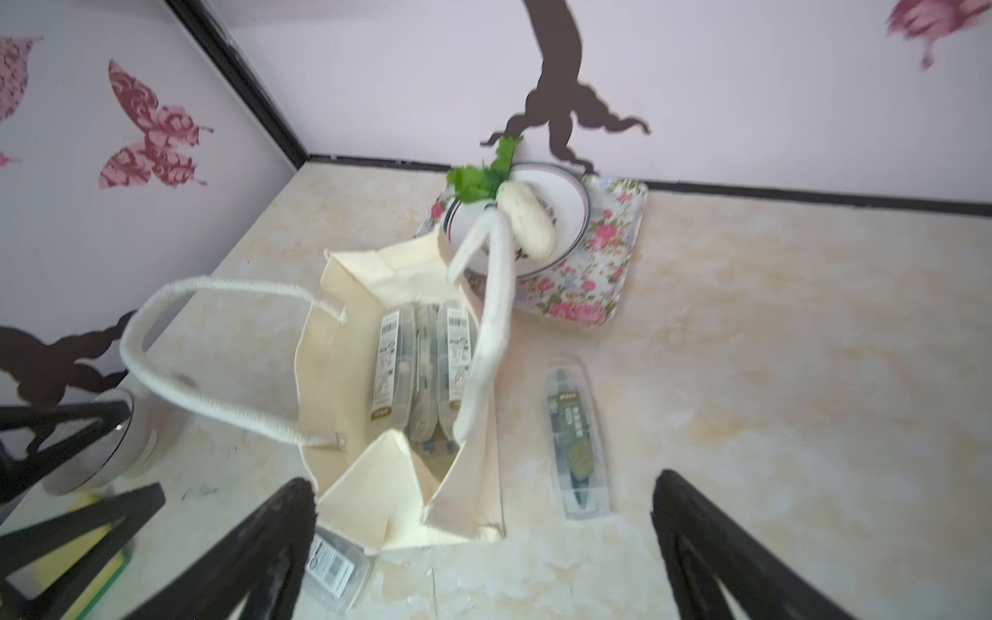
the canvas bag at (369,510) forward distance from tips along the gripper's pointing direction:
0.099 m.
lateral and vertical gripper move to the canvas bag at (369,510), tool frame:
0.084 m left and 0.154 m down.
